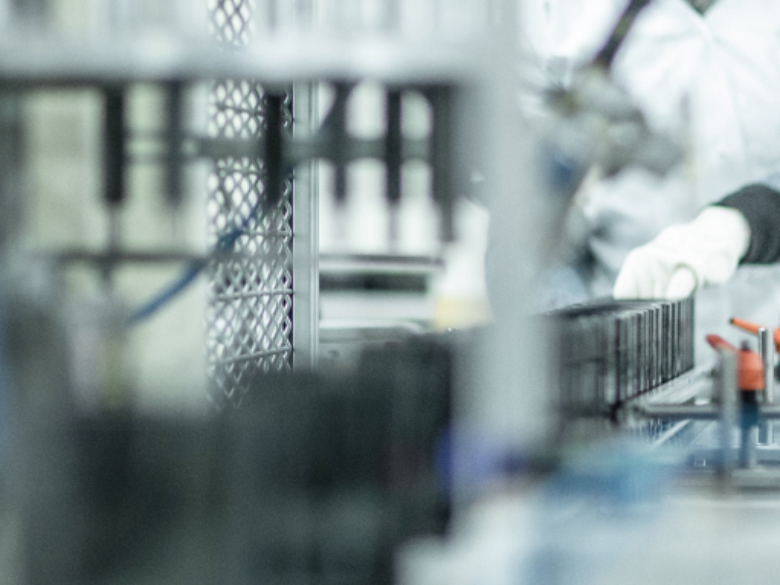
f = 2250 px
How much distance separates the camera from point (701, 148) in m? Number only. 2.79
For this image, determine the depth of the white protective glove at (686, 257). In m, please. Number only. 2.74
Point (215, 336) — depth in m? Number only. 2.30
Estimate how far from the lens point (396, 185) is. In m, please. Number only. 1.64
